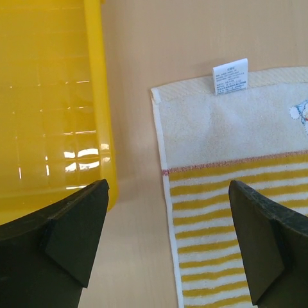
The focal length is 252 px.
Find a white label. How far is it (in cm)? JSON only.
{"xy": [230, 76], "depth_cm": 25.3}
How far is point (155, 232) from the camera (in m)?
0.265
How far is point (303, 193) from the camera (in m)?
0.275
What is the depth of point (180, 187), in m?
0.266
